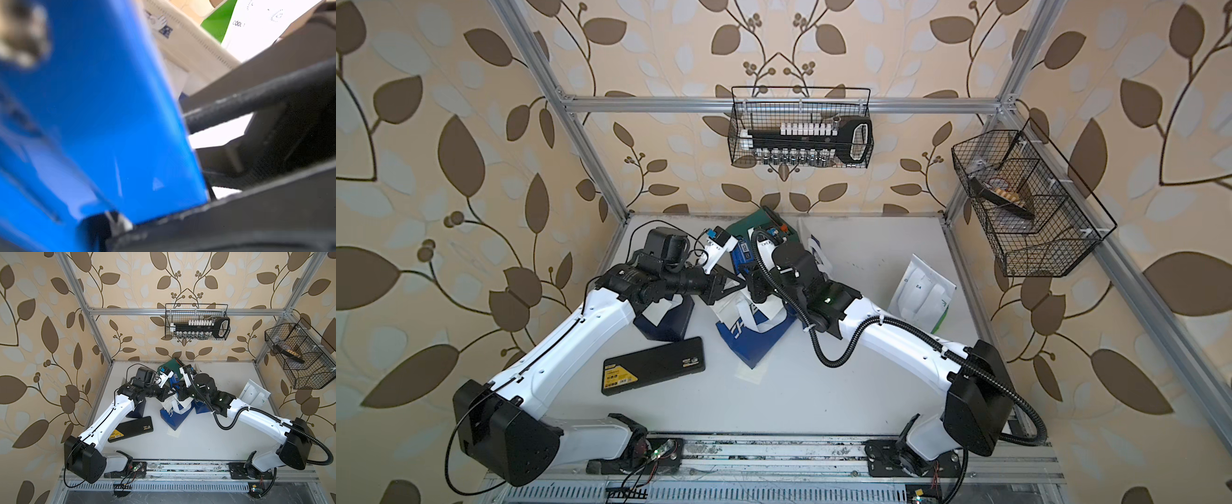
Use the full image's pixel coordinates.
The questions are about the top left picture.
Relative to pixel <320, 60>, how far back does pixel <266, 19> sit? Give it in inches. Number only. 12.9
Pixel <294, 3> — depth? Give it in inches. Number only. 14.7
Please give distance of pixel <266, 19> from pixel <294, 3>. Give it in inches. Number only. 1.5
